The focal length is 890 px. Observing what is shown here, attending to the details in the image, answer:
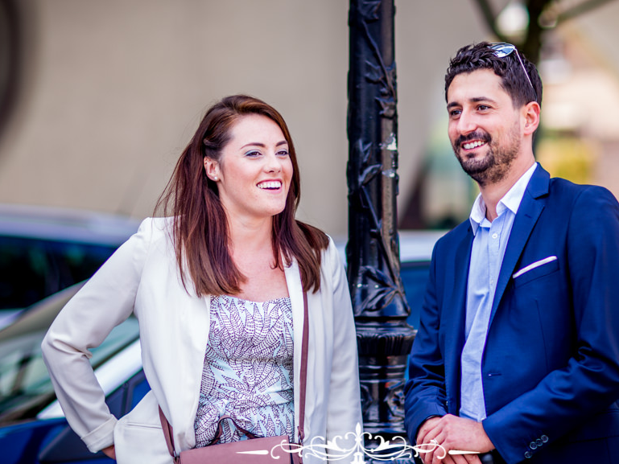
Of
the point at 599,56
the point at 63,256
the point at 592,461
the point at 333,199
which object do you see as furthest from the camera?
the point at 599,56

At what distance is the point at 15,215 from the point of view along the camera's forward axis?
6214 mm

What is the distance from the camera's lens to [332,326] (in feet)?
7.80

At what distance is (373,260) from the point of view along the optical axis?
278 centimetres

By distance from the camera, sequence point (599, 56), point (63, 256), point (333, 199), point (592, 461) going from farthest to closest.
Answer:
point (599, 56)
point (333, 199)
point (63, 256)
point (592, 461)

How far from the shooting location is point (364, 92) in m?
2.78

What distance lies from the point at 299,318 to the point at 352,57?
957 mm

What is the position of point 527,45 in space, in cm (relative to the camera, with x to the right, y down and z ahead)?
(138, -118, 563)

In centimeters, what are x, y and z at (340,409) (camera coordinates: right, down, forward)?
(8, 48, 241)

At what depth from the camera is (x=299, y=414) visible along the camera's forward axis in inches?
89.4

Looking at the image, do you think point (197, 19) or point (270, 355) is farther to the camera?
point (197, 19)

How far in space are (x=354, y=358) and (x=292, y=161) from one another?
0.57 m

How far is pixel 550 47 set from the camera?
769 inches

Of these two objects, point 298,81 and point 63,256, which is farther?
point 298,81

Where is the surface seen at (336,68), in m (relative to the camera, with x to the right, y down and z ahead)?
(0.30, -1.85, 10.16)

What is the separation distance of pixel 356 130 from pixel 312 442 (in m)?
1.01

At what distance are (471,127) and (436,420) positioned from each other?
0.72 meters

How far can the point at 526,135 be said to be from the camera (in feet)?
7.28

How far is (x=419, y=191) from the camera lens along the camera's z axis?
1105cm

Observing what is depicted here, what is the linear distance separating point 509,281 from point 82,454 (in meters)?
1.56

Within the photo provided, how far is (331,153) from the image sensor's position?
10123mm

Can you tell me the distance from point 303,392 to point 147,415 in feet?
1.30

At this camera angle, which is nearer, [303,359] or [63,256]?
[303,359]
